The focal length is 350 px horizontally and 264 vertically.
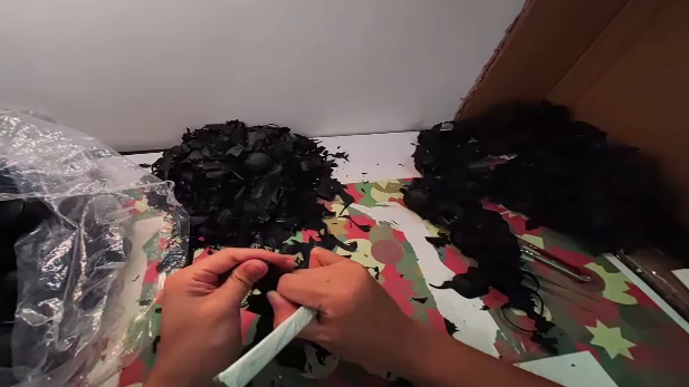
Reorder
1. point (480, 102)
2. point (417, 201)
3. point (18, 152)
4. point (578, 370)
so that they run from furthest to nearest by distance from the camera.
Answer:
point (480, 102), point (417, 201), point (578, 370), point (18, 152)

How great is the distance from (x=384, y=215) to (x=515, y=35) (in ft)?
1.21

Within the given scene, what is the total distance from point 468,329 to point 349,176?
0.862 feet

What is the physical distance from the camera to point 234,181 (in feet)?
1.43

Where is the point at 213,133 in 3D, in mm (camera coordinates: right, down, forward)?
(-185, -111, 462)

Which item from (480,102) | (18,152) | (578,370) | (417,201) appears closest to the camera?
(18,152)

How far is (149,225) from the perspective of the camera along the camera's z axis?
0.42 metres

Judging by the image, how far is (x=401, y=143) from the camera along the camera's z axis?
58.6 centimetres

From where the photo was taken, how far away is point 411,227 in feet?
1.55

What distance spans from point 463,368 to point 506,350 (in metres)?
0.12

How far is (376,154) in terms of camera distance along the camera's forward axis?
0.56 meters

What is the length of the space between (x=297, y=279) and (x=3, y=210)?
0.26 metres

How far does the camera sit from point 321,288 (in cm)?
26.5

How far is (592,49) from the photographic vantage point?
0.48m

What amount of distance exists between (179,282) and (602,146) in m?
0.55

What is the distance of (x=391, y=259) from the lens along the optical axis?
442 millimetres

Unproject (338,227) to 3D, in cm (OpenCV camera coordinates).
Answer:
(-1.0, 5.3, 45.9)

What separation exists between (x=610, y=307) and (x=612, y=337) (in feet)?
0.13

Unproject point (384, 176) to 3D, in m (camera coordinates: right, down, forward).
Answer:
(0.057, -0.035, 0.531)

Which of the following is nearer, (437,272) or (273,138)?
(437,272)

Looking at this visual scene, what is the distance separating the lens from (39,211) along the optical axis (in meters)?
0.29

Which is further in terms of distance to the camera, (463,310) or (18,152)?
(463,310)

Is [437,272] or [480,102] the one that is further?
[480,102]
